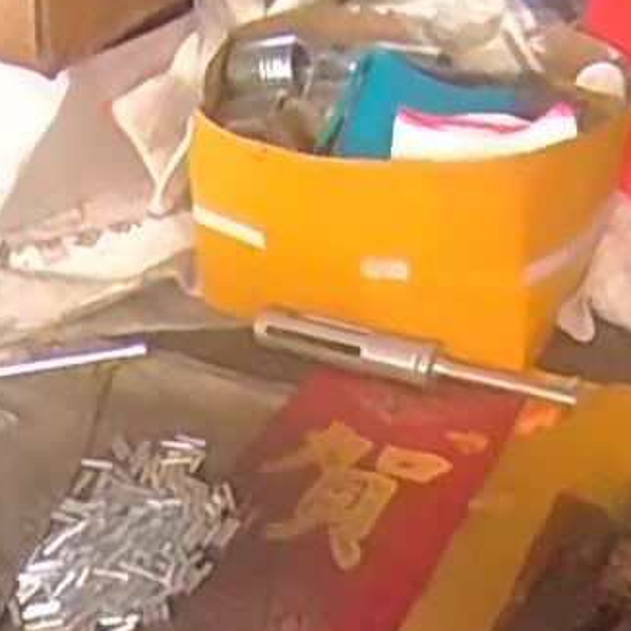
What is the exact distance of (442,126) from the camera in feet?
1.47

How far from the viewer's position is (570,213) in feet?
1.41

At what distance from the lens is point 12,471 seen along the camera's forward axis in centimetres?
43.2

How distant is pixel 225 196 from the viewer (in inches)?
18.25

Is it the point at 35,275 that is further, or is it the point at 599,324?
the point at 35,275

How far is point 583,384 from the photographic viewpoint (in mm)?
453

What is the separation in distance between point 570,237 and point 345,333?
0.324 ft

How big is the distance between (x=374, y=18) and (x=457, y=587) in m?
0.28

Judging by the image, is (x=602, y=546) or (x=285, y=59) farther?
(x=285, y=59)

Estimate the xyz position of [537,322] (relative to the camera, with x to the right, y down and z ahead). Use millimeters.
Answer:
(89, 3, 458)

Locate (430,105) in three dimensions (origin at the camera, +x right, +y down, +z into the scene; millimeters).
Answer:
(48, -87, 472)

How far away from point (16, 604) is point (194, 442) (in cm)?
9.2

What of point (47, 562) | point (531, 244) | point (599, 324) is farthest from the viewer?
point (599, 324)

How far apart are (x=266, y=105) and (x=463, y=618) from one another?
24.4cm

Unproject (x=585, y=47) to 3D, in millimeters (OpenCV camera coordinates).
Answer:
(119, -119, 504)

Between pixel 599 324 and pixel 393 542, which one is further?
pixel 599 324

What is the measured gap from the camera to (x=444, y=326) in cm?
46.0

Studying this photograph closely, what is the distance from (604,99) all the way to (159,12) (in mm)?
211

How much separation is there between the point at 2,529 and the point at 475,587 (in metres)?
0.17

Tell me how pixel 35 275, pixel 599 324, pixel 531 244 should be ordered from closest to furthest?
pixel 531 244 → pixel 599 324 → pixel 35 275

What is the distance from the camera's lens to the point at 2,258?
1.792 ft

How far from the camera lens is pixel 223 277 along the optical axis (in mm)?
502

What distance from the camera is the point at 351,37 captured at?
54.6 cm
